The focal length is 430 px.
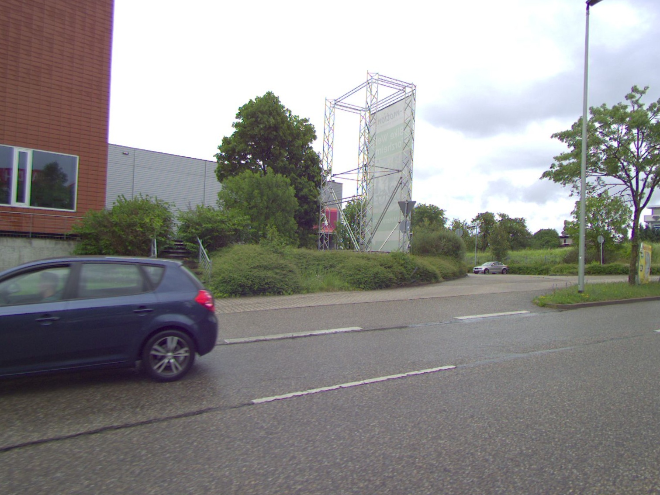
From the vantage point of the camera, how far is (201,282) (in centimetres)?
661

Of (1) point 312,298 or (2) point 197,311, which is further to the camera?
(1) point 312,298

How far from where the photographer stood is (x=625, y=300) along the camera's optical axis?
47.3 feet

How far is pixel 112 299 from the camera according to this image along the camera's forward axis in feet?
16.2

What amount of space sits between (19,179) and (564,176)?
28.0 meters

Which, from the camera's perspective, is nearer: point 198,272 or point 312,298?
point 198,272

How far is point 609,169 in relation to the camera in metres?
18.8

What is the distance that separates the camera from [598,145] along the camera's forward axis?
20.3 m

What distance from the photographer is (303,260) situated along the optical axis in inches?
695

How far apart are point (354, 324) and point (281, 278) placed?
217 inches

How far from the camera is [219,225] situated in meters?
17.8

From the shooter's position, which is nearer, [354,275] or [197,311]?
[197,311]

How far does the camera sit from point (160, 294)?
5.21 metres

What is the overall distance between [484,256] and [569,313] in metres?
46.9

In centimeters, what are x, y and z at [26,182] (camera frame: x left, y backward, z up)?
(1364, -1893, 281)

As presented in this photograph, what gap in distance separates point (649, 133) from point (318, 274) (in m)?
15.4

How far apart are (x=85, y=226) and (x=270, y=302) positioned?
14075 millimetres

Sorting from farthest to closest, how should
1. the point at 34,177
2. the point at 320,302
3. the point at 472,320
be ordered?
the point at 34,177 → the point at 320,302 → the point at 472,320

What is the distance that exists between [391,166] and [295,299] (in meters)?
12.3

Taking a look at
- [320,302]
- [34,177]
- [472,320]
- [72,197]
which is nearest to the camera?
[472,320]

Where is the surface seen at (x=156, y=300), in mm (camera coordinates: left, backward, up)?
(2079, -5077, -607)

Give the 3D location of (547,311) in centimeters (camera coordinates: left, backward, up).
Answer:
(-573, -1154, -162)

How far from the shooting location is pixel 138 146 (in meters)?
47.7
